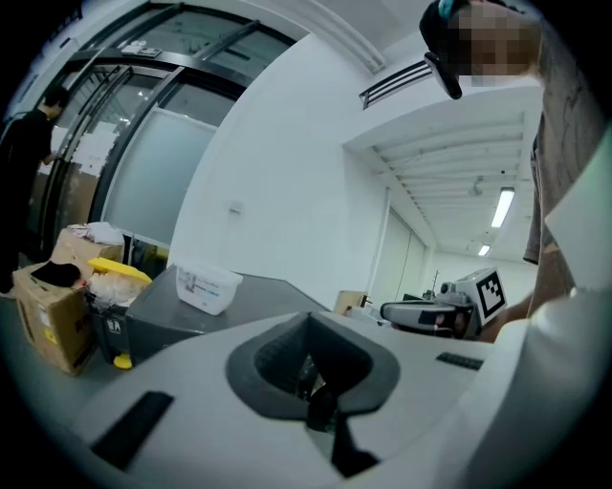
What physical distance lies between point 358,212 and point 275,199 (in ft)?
3.433

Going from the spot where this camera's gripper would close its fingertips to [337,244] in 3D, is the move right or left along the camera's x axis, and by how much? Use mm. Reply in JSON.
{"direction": "right", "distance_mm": 317}

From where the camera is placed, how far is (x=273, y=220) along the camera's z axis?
1141 mm

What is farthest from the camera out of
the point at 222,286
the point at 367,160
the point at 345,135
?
the point at 367,160

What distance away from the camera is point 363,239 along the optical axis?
181.9cm

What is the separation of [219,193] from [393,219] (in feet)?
9.192

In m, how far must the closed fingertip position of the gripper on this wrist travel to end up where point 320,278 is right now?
1.402

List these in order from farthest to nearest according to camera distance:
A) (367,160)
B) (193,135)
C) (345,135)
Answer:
(367,160) → (345,135) → (193,135)

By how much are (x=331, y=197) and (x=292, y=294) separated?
112.1cm

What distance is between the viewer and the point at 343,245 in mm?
1604

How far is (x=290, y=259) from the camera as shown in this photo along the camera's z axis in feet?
4.142

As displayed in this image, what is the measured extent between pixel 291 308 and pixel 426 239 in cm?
483.1

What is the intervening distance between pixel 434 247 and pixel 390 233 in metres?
3.002

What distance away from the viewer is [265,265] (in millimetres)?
1151

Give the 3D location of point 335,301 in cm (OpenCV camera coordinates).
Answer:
(33.2, 69.5, 162.8)

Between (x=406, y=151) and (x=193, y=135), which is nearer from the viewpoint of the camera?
(x=193, y=135)

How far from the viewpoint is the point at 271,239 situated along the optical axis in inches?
45.35

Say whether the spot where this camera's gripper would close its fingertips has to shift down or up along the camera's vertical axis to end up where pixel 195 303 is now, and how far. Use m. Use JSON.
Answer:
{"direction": "down", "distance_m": 0.088}

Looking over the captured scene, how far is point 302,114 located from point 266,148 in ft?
1.951

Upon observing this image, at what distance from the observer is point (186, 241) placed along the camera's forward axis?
0.819 m

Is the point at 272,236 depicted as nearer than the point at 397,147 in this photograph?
Yes

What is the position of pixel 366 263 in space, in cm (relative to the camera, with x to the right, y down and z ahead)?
(82.7, 27.9, 191.0)

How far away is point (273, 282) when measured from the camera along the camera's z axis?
0.752 metres

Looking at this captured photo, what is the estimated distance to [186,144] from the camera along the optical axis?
91.8 cm

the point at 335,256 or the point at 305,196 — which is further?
the point at 335,256

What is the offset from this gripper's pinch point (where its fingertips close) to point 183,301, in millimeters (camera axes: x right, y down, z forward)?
(-312, 90, 165)

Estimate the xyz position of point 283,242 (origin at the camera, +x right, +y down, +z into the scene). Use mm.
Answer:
(-201, -9, 1211)
